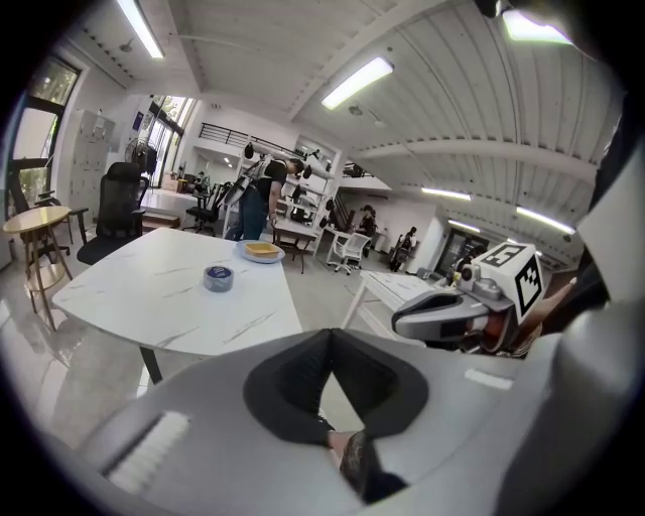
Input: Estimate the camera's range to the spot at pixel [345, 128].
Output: 8.7 feet
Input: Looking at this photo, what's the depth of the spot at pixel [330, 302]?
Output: 6.4 feet
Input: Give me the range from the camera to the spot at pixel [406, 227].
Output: 17.7 feet
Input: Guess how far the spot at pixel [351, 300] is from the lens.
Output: 7.1 feet
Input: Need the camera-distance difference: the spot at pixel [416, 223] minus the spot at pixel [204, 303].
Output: 15.7 feet
